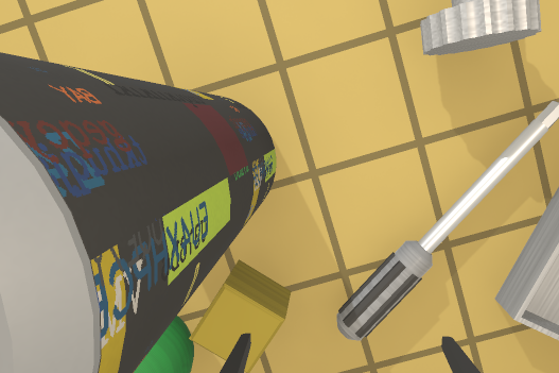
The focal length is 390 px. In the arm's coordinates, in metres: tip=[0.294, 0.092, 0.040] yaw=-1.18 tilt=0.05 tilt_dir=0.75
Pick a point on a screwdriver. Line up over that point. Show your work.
Screwdriver: pixel (417, 254)
Spot straight below the gripper: (341, 286)
Offset right in the picture ≈ 0.028 m
Offset up in the picture ≈ 0.021 m
Picture right, in the arm's axes = (cos(yaw), sin(yaw)) = (cos(-1.18), sin(-1.18)) = (0.381, -0.925)
Picture up, in the arm's axes = (-sin(yaw), cos(yaw)) = (0.925, 0.381)
Move = offset right · picture right + offset up · picture up = 0.028 · (0.381, -0.925) + 0.021 · (0.925, 0.381) = (0.030, -0.018) m
New position = tip + move = (0.294, 0.092) + (0.030, -0.018) = (0.324, 0.074) m
Length of the move = √(0.030² + (-0.018)²) = 0.035 m
Lined up already (within 0.02 m)? 0.035 ≥ 0.02, so no
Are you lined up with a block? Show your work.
Block: pixel (243, 314)
Spot straight below the gripper: (341, 286)
Offset right in the picture ≈ -0.038 m
Offset up in the picture ≈ 0.000 m
Picture right, in the arm's axes = (cos(yaw), sin(yaw)) = (cos(-1.18), sin(-1.18)) = (0.381, -0.925)
Picture up, in the arm's axes = (-sin(yaw), cos(yaw)) = (0.925, 0.381)
Move = offset right · picture right + offset up · picture up = -0.038 · (0.381, -0.925) + 0.000 · (0.925, 0.381) = (-0.014, 0.035) m
New position = tip + move = (0.294, 0.092) + (-0.014, 0.035) = (0.280, 0.127) m
Length of the move = √((-0.014)² + 0.035²) = 0.038 m
Lined up (within 0.02 m)? 0.038 ≥ 0.02, so no
